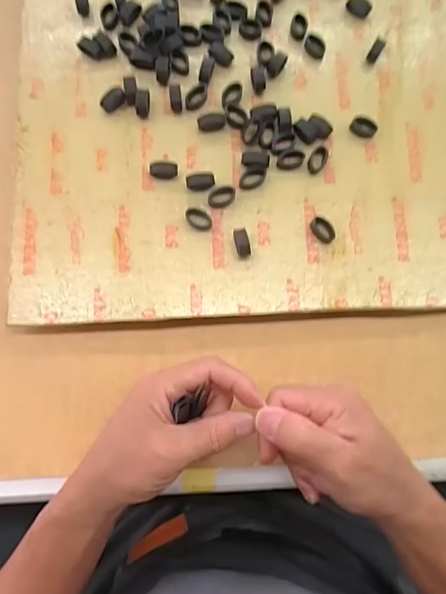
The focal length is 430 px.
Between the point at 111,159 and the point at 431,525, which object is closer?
the point at 431,525

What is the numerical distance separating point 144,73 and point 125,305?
19.3cm

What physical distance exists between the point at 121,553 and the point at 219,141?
41.6 cm

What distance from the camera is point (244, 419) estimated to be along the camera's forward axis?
27.2cm

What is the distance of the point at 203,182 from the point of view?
0.336m

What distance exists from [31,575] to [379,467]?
0.743 ft

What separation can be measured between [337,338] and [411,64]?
244 mm

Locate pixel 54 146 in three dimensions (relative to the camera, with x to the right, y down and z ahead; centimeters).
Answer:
(-13.7, -12.2, 34.8)

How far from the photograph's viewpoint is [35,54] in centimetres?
35.9

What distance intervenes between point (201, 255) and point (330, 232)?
0.336 feet

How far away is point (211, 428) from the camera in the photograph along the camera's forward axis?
0.865 ft

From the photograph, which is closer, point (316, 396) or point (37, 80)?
point (316, 396)

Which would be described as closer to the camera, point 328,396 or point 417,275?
point 328,396

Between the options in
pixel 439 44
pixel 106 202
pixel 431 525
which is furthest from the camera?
pixel 439 44

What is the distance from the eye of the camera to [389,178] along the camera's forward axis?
353 mm

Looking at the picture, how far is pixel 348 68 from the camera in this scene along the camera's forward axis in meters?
0.367

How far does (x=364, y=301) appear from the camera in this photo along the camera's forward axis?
0.332 meters

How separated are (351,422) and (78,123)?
1.008ft

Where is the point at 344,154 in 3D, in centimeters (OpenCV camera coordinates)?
(9.9, -11.6, 35.1)

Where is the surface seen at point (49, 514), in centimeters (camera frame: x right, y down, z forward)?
(-11.0, 13.8, 27.3)

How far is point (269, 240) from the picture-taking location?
337 millimetres

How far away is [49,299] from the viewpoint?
1.063 feet

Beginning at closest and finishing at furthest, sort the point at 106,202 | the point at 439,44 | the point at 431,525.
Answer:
the point at 431,525 → the point at 106,202 → the point at 439,44
